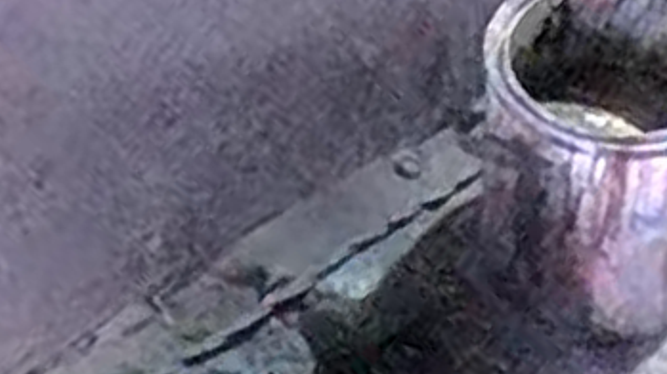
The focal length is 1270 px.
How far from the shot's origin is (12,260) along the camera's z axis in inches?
31.89

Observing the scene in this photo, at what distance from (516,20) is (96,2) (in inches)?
10.71

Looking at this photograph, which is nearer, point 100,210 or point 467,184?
point 100,210

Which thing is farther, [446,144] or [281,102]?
[446,144]

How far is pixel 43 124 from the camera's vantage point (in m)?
0.746

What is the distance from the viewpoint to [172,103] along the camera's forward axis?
2.663ft

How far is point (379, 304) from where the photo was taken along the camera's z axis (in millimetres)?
973

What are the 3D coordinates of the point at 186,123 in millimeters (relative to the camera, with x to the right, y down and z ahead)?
(-95, -42, 832)

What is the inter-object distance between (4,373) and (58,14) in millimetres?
290

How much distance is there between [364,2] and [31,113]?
0.248m

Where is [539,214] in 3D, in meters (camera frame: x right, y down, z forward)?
(0.131, 0.018, 0.803)

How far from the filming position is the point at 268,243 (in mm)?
953

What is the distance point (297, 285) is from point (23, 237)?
0.212m

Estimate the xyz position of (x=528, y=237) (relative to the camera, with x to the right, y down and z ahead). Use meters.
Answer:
(0.127, 0.033, 0.827)

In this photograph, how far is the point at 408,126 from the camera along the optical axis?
3.225 feet

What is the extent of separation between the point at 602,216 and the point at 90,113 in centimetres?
31.5

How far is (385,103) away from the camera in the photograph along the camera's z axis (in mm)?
951

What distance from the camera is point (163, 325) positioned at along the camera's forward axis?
0.925m

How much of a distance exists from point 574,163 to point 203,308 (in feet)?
1.064

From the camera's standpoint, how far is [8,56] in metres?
0.685
